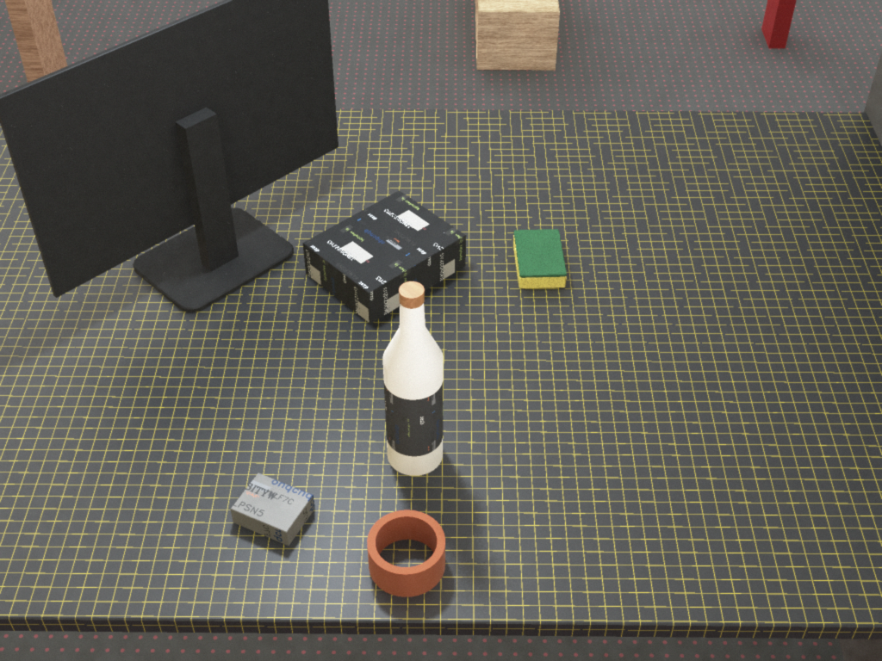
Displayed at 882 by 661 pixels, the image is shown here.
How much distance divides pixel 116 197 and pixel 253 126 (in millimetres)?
249

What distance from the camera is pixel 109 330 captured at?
1761mm

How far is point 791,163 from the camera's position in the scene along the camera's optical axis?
2.075 metres

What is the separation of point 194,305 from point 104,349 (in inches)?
5.93

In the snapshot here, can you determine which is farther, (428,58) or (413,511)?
(428,58)

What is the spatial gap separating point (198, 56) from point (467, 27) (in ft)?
8.460

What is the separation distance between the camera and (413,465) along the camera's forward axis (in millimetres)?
1543

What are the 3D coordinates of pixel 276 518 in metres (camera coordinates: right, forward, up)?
(-0.208, 1.469, -0.238)

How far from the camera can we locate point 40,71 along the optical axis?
3.595m

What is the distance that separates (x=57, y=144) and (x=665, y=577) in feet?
3.189

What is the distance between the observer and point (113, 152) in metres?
1.620

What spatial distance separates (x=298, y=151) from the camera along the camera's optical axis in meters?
1.888

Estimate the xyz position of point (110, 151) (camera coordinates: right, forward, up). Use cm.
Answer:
(-46.0, 161.5, 25.0)

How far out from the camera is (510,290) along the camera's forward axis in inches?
71.97

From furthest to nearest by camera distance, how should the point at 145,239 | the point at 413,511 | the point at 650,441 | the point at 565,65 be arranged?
1. the point at 565,65
2. the point at 145,239
3. the point at 650,441
4. the point at 413,511

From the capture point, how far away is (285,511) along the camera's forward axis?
1477mm

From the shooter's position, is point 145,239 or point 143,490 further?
point 145,239
